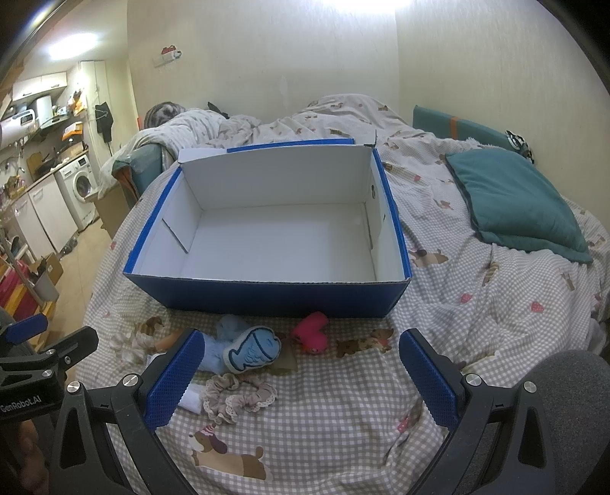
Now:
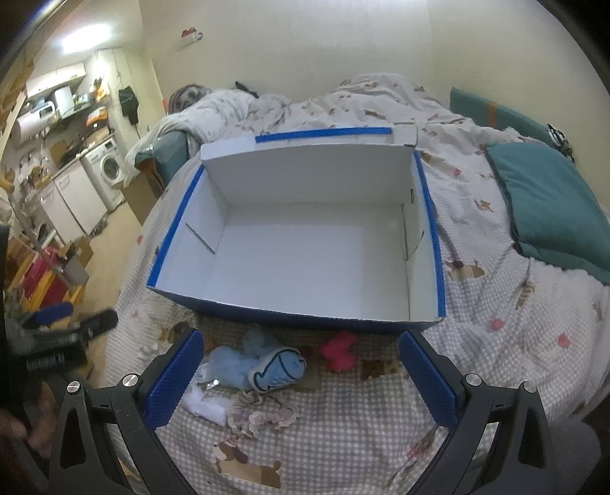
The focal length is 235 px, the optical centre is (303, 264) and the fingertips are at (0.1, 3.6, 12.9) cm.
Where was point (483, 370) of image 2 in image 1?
[459, 335]
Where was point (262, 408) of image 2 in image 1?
[239, 392]
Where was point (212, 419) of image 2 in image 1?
[187, 407]
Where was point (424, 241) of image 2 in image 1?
[385, 223]
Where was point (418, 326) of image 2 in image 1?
[387, 289]
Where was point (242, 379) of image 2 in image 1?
[216, 361]
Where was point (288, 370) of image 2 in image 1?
[263, 347]
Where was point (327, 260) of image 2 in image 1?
[295, 252]
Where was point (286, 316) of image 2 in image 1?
[260, 286]
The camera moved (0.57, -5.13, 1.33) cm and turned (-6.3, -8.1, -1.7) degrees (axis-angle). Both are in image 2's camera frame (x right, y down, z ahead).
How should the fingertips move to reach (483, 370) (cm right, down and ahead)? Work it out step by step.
In image 1: (459, 335)
Lens distortion: too large to triangulate
Depth ~ 17.2 cm
Right of the camera ~ 18.9 cm
Down from the camera ~ 11.1 cm
From the fingertips = (right, down, depth) - fingertips = (18.9, 11.1, 17.2) - (0.1, 3.6, 12.9) = (18.8, 7.5, 4.3) cm
Between the fingers? no
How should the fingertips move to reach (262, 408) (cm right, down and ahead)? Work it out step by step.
In image 1: (239, 392)
Lens distortion: too large to triangulate
Depth ~ 22.5 cm
Right of the camera ~ -4.5 cm
Down from the camera ~ 16.2 cm
From the fingertips = (right, down, depth) - fingertips = (-4.5, 16.2, 22.5) - (0.1, 3.6, 12.9) = (-4.6, 12.6, 9.6) cm
Between the fingers? no
